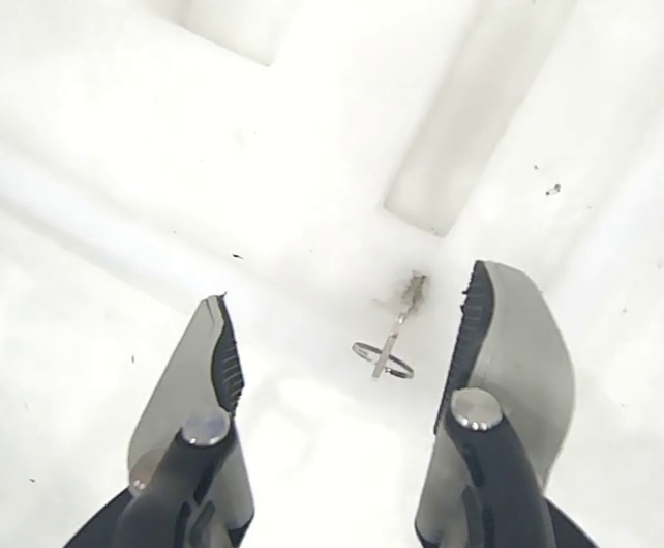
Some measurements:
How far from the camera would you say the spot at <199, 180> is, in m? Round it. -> 0.16m
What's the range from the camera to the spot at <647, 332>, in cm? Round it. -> 17cm
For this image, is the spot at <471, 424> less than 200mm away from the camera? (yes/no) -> yes
